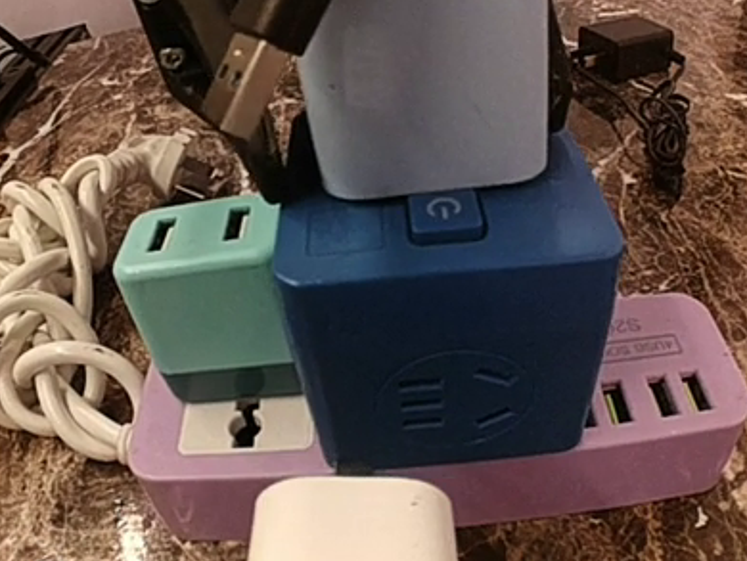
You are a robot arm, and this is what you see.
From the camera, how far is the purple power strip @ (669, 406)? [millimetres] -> 147 mm.
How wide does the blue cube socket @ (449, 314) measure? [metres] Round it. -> 0.06 m.
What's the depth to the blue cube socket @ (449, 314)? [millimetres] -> 109 mm.
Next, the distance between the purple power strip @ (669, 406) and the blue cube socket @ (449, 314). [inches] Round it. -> 3 in.
